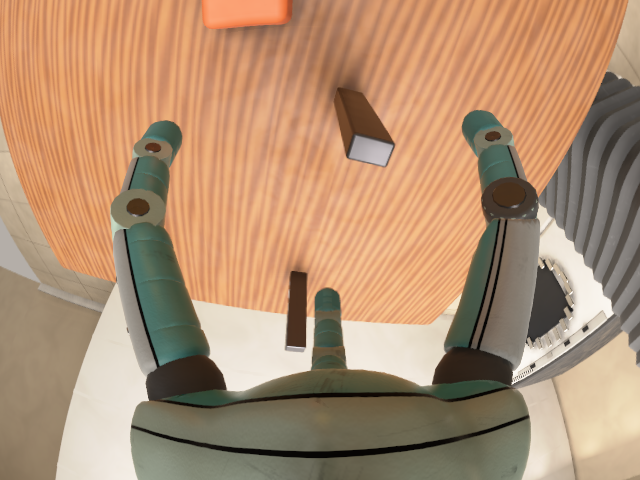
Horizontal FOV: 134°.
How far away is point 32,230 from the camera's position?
1.331 metres

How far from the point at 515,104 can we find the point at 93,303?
308.4 centimetres

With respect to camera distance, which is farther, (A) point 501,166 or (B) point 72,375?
(B) point 72,375

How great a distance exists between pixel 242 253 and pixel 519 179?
336 mm

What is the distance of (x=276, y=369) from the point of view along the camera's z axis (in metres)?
1.482

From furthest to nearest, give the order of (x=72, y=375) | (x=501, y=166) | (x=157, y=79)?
(x=72, y=375)
(x=157, y=79)
(x=501, y=166)

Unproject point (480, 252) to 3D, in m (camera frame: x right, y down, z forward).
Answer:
(0.041, 0.003, 0.061)

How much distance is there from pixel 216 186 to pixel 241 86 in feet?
0.378

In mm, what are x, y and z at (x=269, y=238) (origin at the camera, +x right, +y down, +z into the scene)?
(-63, -2, 338)

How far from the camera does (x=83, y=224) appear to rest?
31.0cm

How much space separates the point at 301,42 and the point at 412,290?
1.249ft

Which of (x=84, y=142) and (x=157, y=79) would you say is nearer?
(x=157, y=79)

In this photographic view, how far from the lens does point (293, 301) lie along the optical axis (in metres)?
0.344

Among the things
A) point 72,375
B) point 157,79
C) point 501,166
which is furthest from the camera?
point 72,375

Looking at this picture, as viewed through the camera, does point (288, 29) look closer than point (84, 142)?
Yes

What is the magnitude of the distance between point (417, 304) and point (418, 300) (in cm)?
1.3

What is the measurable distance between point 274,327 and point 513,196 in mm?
1756

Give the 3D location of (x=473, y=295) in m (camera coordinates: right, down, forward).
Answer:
(0.035, 0.013, 0.055)

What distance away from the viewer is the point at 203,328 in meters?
1.547

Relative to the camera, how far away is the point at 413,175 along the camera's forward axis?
276 millimetres

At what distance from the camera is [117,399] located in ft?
3.449

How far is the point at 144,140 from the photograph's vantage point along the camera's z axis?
0.086m

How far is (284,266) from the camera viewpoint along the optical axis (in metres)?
0.375
